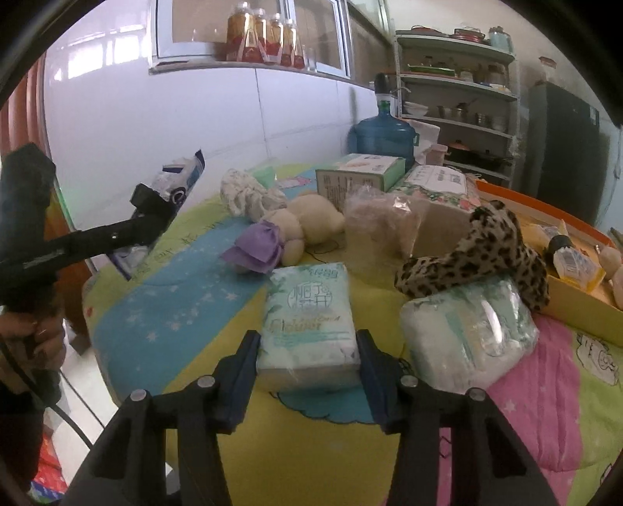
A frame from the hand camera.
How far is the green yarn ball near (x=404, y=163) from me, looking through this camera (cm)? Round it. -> I don't see the green yarn ball anywhere in the frame.
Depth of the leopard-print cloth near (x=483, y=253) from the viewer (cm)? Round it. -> 9 centimeters
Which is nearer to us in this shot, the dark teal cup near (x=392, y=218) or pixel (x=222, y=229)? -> I don't see the dark teal cup anywhere in the frame.
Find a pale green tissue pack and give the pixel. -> (x=308, y=311)
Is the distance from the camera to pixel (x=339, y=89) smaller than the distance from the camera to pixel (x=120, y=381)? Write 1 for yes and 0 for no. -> 0
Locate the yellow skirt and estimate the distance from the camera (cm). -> I can't tell, because I don't see any yellow skirt.
